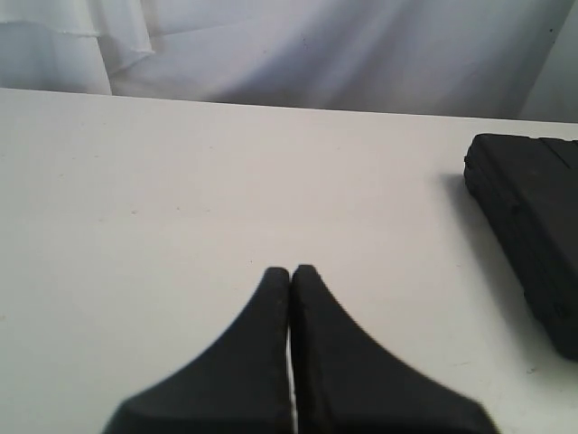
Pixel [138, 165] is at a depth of 52.1 centimeters.
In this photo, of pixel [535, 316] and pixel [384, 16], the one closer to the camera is pixel [535, 316].
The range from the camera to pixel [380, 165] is 54.7 centimeters.
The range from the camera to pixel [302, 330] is 8.8 centimeters.
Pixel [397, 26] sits 80.4 centimeters from the camera.
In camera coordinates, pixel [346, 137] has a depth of 60.8 centimeters.
